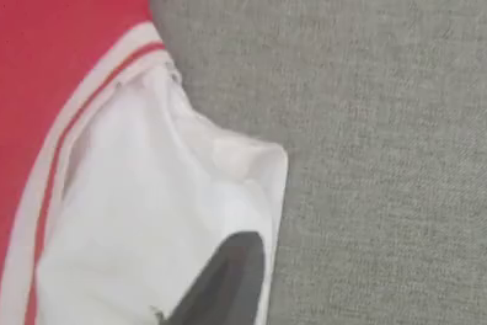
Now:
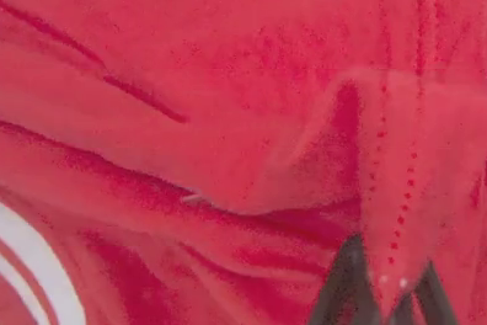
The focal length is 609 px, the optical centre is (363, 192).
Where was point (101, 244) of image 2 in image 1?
out of view
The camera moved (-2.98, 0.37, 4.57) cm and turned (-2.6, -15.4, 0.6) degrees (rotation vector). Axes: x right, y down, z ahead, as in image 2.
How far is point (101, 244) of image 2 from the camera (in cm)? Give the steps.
In image 1: out of view, so can't triangulate
Estimated depth ≈ 19.2 cm
